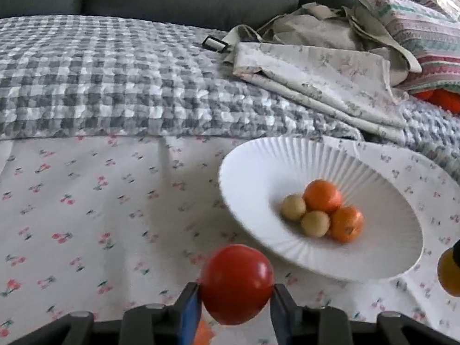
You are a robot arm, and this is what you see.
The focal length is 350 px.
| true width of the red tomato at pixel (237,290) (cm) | 3.3 |
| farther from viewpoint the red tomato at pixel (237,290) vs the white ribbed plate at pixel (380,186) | white ribbed plate |
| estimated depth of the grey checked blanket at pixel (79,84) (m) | 0.384 |
